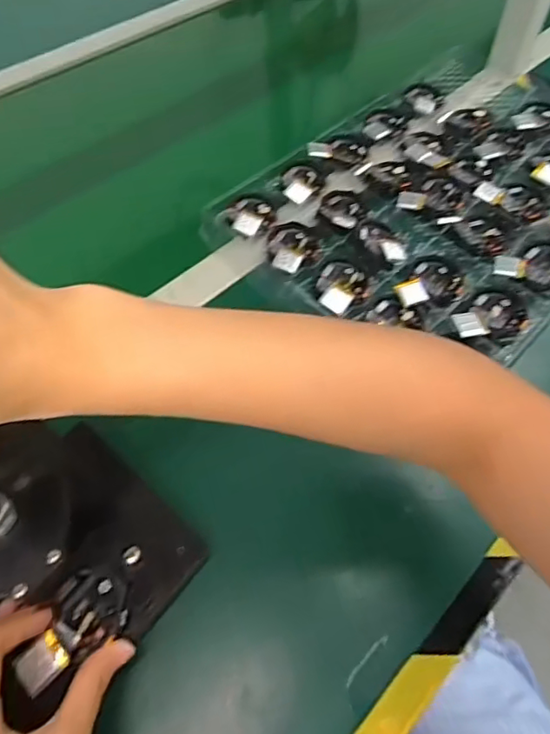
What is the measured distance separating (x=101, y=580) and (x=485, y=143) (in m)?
0.54

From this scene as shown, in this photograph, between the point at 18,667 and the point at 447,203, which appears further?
the point at 447,203

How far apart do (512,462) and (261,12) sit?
0.92 metres

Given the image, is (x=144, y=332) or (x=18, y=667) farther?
(x=18, y=667)

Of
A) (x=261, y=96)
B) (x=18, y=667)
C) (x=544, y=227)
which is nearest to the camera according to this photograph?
(x=18, y=667)

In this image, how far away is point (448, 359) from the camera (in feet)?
0.89

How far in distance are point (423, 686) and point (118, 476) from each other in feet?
0.71

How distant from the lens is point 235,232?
0.50 meters

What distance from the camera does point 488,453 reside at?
0.856ft

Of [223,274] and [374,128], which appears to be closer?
[223,274]

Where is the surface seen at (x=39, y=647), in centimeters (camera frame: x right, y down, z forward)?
(-12.4, 14.0, 32.6)

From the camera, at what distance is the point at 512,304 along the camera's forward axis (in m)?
0.46

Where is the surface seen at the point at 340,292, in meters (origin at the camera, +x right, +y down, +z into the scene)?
(0.056, -0.069, 0.457)

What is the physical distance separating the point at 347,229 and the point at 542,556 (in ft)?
1.05

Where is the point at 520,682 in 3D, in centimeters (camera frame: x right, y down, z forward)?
(20.8, 25.3, 52.5)

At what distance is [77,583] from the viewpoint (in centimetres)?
35.3

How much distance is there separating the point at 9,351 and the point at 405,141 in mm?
507

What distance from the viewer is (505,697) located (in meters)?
0.50

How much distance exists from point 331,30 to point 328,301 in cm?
81.7

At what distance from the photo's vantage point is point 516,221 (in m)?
0.50

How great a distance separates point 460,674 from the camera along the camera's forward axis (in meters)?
0.50

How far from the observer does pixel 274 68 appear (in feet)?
3.16

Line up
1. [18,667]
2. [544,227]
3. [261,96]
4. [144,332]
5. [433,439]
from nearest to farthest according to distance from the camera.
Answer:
1. [144,332]
2. [433,439]
3. [18,667]
4. [544,227]
5. [261,96]
